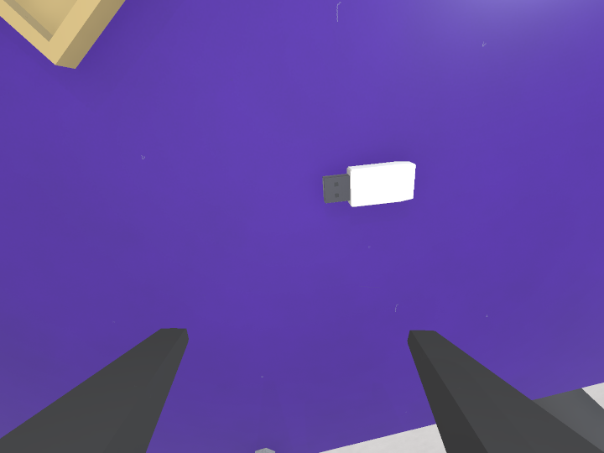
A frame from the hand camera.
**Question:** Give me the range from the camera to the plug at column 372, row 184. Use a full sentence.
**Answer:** In camera coordinates, the plug at column 372, row 184 has a depth of 12.1 centimetres.

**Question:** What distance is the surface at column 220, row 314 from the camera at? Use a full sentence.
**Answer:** Relative to the camera, the surface at column 220, row 314 sits at a depth of 15.6 centimetres.

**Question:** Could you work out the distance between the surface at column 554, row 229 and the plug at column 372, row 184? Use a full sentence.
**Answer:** The 3D distance between the surface at column 554, row 229 and the plug at column 372, row 184 comes to 11.2 centimetres.

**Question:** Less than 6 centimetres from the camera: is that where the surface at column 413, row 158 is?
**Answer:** nope

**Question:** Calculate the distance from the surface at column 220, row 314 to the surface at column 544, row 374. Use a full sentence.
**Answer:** Measured in 3D, the distance from the surface at column 220, row 314 to the surface at column 544, row 374 is 23.7 centimetres.

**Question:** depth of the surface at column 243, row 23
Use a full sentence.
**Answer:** The surface at column 243, row 23 sits 10.1 centimetres from the camera.

